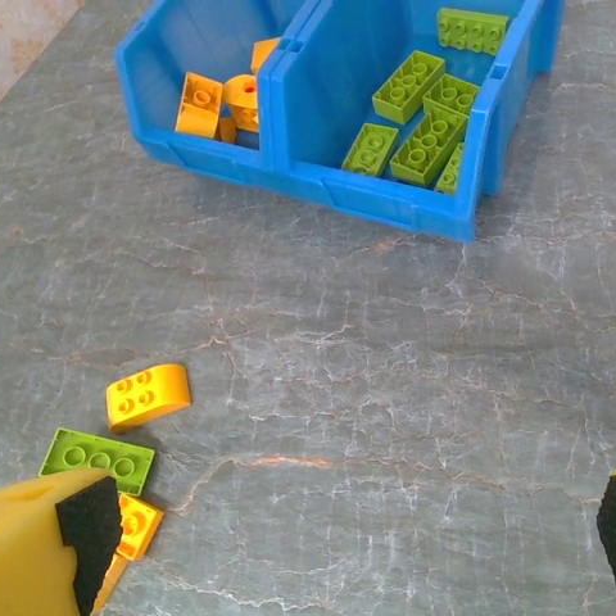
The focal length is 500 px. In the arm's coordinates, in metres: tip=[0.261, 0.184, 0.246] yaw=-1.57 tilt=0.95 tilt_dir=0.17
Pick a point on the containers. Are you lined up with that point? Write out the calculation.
Containers: at (377, 198)
Spot straight below the gripper: (452, 539)
Error right in the picture ≈ -0.029 m
Error up in the picture ≈ 0.217 m
Picture right, in the arm's axes = (cos(yaw), sin(yaw)) = (cos(-1.57), sin(-1.57)) = (0.001, -1.000)
Picture up, in the arm's axes = (-sin(yaw), cos(yaw)) = (1.000, 0.001)
Move = error right × picture right + error up × picture up = -0.029 × (0.001, -1.000) + 0.217 × (1.000, 0.001) = (0.217, 0.029) m
Goal = tip + move = (0.261, 0.184) + (0.217, 0.029) = (0.478, 0.213) m
Distance to move = √(0.217² + 0.029²) = 0.219 m
Lined up (within 0.02 m)? 0.219 ≥ 0.02, so no
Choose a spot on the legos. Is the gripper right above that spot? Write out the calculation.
Legos: at (410, 85)
Spot straight below the gripper: (452, 539)
Error right in the picture ≈ -0.002 m
Error up in the picture ≈ 0.347 m
Picture right, in the arm's axes = (cos(yaw), sin(yaw)) = (cos(-1.57), sin(-1.57)) = (0.001, -1.000)
Picture up, in the arm's axes = (-sin(yaw), cos(yaw)) = (1.000, 0.001)
Move = error right × picture right + error up × picture up = -0.002 × (0.001, -1.000) + 0.347 × (1.000, 0.001) = (0.347, 0.002) m
Goal = tip + move = (0.261, 0.184) + (0.347, 0.002) = (0.608, 0.186) m
Distance to move = √(0.347² + 0.002²) = 0.347 m
Lined up (within 0.02 m)? 0.347 ≥ 0.02, so no
